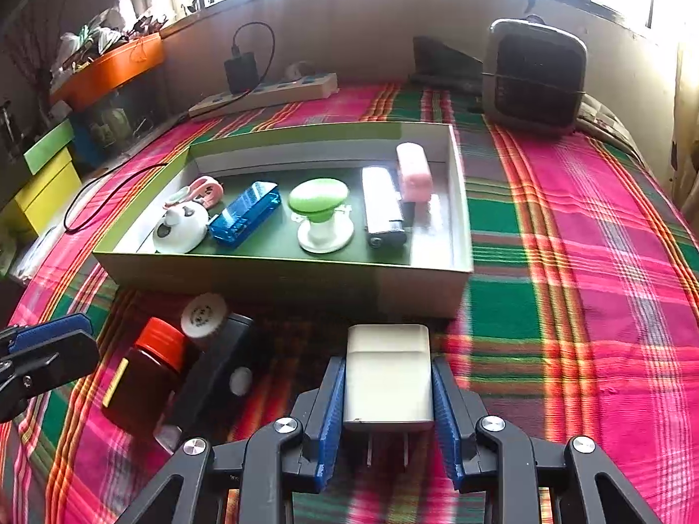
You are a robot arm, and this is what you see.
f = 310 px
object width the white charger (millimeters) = 31
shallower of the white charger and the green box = white charger
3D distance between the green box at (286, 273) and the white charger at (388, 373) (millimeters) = 62
